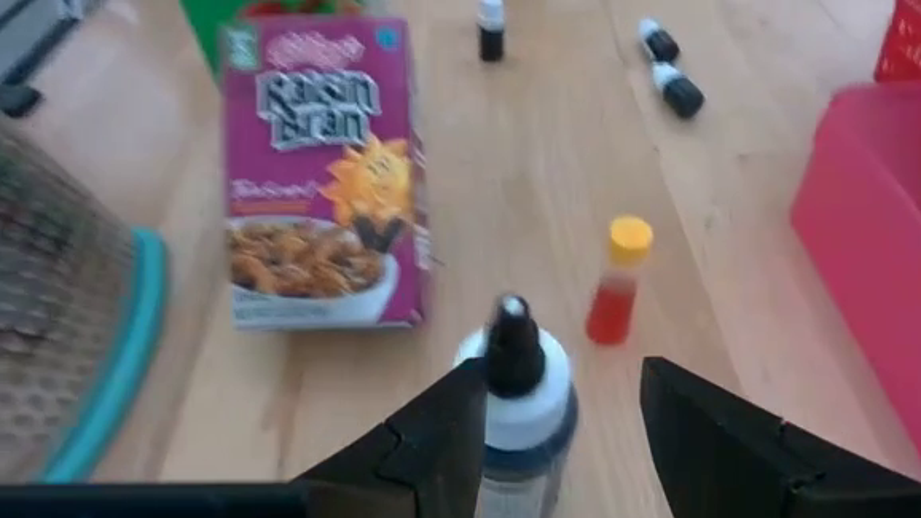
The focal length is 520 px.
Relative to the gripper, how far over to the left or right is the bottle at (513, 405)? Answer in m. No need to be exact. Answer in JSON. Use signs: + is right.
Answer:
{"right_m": -0.01}
